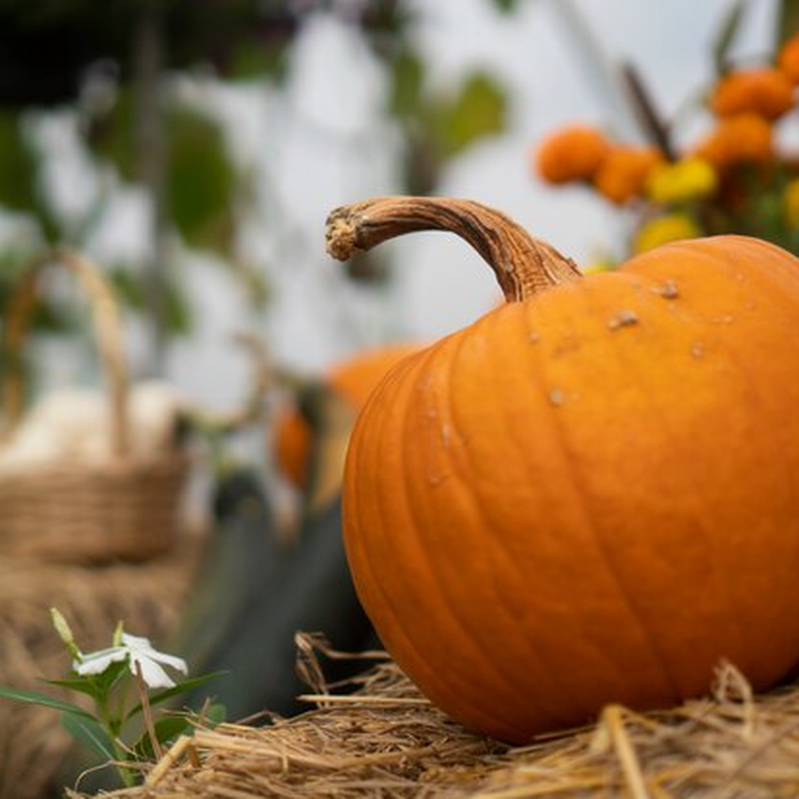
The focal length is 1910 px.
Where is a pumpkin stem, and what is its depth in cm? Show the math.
Pixel: (466, 222)
Edges: (332, 211), (579, 273)
Apparent span = √((579 - 332)² + (273 - 211)²) = 255 px
Real span ≈ 11.7 cm
Depth = focal length × real span / apparent span = 1910 × 11.7 / 255 = 87.6 cm
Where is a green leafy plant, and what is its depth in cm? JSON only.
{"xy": [120, 699], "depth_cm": 85.0}
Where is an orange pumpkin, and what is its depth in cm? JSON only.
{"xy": [624, 477], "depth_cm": 81.7}
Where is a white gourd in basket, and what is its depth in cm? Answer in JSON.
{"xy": [87, 429], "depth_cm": 183.9}
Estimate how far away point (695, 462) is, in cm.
81.6
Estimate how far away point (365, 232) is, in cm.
87.4
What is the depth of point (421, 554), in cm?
84.5
